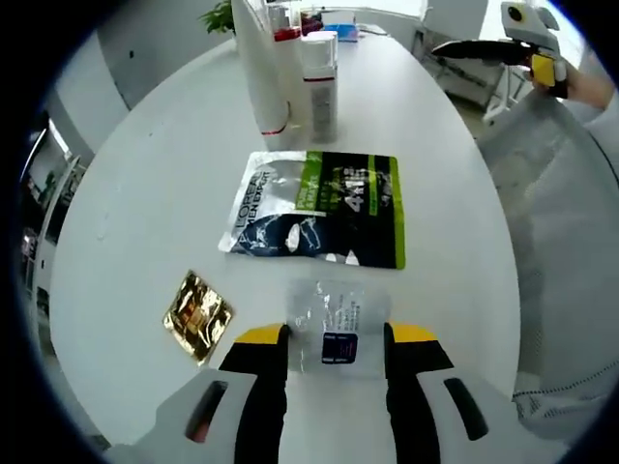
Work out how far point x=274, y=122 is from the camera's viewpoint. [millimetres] 169 mm
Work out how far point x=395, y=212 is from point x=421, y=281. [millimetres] 65 mm
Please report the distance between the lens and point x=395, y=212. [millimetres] 177 mm
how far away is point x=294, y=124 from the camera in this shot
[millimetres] 200 mm
